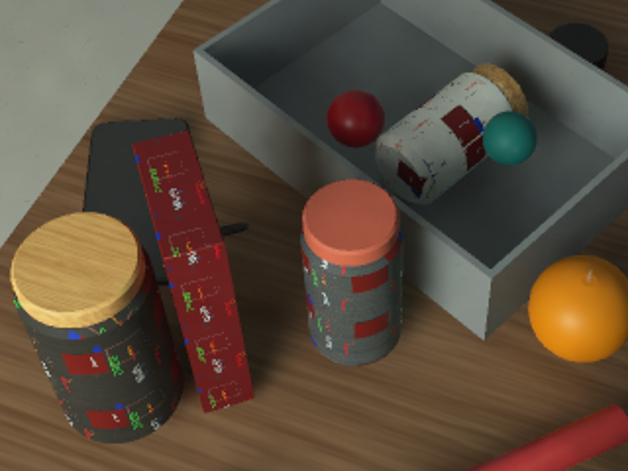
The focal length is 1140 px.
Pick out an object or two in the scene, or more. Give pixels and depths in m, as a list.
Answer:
- jar [446,134]: 0.822 m
- ball [356,118]: 0.817 m

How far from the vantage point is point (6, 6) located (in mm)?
2164

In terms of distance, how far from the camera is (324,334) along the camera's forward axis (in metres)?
0.76

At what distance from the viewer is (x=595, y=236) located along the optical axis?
32.78 inches

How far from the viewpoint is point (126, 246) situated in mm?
663

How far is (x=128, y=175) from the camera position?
88.4 centimetres

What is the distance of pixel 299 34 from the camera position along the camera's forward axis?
94.1 centimetres

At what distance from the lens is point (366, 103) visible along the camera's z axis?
2.692ft
